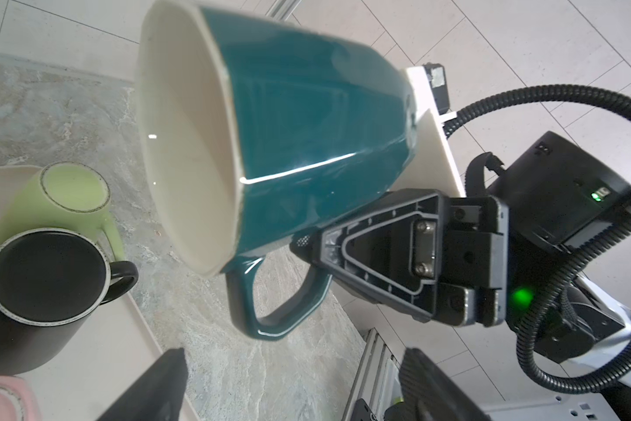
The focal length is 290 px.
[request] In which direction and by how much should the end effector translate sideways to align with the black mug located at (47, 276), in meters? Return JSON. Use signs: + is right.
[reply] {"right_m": -0.188}
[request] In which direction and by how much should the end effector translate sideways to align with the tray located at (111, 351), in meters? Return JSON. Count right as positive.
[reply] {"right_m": -0.192}
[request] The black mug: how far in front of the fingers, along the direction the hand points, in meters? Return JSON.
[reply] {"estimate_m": 0.118}
